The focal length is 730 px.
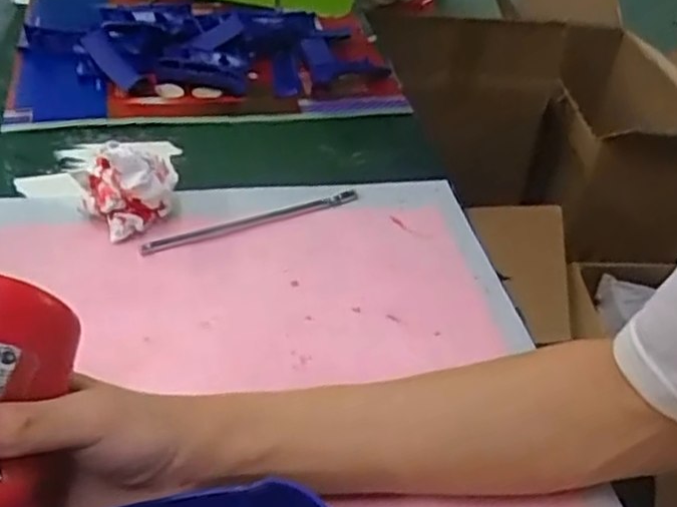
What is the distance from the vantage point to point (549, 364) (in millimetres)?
388

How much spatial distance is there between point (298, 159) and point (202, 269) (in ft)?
0.540

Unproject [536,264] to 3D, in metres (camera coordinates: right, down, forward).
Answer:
(0.353, 0.019, 1.311)

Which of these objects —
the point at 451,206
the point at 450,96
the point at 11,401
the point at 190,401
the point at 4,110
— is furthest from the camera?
the point at 450,96

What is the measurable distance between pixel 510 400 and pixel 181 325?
0.703 ft

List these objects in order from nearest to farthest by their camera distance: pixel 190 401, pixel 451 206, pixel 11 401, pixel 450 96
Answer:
pixel 11 401 < pixel 190 401 < pixel 451 206 < pixel 450 96

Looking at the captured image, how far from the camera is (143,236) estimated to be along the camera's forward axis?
526mm

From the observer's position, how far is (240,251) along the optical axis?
1.758 ft

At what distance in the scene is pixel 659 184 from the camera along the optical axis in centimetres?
126.6

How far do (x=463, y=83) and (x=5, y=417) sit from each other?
117.0cm

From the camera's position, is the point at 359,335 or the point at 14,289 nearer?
the point at 14,289

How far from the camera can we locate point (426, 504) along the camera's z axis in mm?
380

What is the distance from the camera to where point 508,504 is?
38.1 centimetres

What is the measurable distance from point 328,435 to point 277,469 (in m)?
0.029

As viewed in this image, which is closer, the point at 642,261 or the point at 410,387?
the point at 410,387

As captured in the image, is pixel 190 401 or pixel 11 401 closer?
pixel 11 401

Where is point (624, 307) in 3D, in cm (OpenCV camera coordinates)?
(47.8, 9.0, 122.5)

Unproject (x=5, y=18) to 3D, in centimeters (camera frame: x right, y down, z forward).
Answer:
(-39.0, -27.6, 86.6)

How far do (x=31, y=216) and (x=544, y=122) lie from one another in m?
1.116

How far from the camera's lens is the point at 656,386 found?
0.358 meters

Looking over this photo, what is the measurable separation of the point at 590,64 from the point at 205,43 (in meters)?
1.179

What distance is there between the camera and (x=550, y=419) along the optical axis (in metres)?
0.368

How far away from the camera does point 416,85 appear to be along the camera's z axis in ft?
4.254
